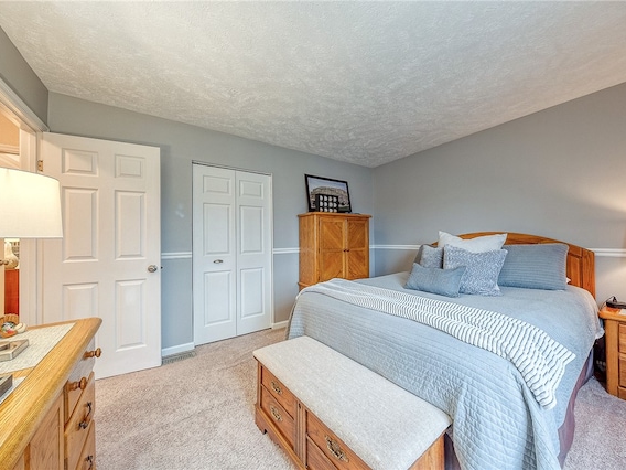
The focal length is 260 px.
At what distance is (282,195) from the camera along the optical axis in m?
3.42

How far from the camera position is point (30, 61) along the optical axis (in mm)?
1859

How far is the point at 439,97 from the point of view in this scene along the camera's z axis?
213 centimetres

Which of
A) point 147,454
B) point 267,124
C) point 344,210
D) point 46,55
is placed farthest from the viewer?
point 344,210

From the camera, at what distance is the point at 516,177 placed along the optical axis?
8.40ft

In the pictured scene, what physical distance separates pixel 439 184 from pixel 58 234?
11.5ft

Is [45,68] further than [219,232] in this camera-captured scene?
No

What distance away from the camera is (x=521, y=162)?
2.51 m

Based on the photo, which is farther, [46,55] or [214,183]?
[214,183]

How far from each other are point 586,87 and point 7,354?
146 inches

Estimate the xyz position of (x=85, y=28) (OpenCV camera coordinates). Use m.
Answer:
(-1.29, -1.18, 1.55)

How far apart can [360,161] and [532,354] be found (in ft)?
11.0

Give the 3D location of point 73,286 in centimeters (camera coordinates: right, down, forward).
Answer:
(-193, 41, 222)

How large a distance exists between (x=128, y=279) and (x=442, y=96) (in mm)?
3138

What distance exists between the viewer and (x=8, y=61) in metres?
1.66

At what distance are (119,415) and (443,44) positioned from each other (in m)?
3.17

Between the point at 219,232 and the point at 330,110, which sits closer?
the point at 330,110

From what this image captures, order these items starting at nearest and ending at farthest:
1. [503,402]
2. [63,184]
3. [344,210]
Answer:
[503,402], [63,184], [344,210]

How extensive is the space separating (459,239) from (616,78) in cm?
166

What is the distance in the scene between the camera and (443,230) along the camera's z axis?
126 inches

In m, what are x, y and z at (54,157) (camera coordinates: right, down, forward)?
(-2.01, -0.61, 2.16)

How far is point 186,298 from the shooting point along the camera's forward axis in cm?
280

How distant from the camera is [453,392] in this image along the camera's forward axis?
1.03m
